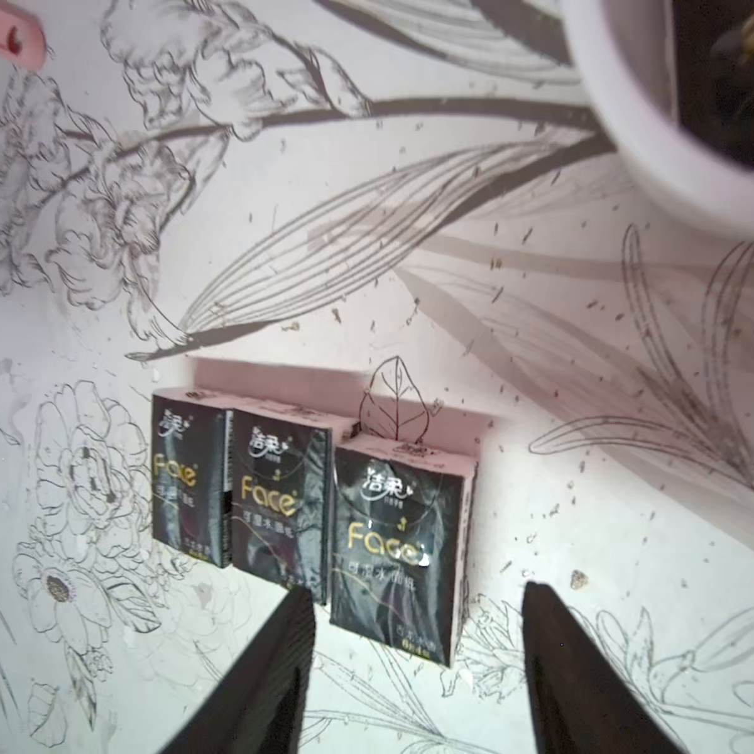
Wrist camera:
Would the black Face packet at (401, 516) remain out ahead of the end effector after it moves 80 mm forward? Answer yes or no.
no

